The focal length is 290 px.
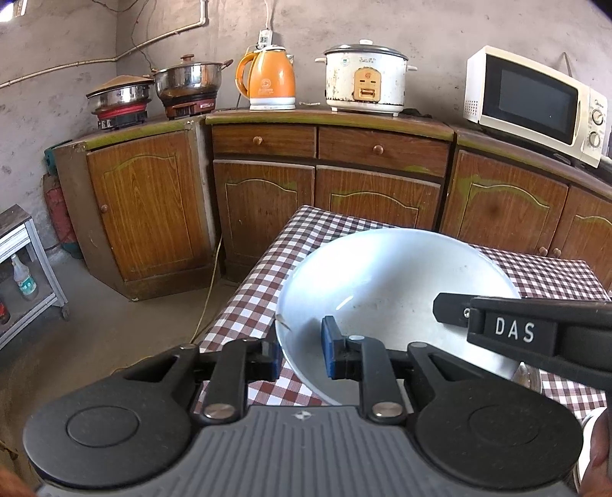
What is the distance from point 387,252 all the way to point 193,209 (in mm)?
947

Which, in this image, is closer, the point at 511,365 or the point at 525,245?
the point at 511,365

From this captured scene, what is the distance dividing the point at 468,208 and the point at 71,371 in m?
1.451

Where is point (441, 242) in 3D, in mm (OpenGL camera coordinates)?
(86, 12, -166)

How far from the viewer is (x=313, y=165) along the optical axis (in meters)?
0.822

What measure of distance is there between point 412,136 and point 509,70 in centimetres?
38.5

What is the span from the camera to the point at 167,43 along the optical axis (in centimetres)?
115.9

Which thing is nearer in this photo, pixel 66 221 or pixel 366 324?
pixel 366 324

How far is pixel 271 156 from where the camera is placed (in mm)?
850

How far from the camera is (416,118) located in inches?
32.26

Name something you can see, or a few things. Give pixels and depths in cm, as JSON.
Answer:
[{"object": "orange kettle", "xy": [268, 80], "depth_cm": 82.0}, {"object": "white bowl", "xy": [386, 283], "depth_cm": 18.4}]

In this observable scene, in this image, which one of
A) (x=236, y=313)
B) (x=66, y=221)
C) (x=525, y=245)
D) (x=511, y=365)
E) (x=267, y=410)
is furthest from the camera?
(x=66, y=221)

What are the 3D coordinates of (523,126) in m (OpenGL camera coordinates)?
(0.631, 0.388, -0.572)

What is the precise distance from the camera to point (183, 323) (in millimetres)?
1003

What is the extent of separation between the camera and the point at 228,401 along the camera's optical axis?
0.065 m

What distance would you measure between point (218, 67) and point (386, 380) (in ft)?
4.121

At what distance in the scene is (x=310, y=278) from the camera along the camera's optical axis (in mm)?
164

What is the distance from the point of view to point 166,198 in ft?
3.007
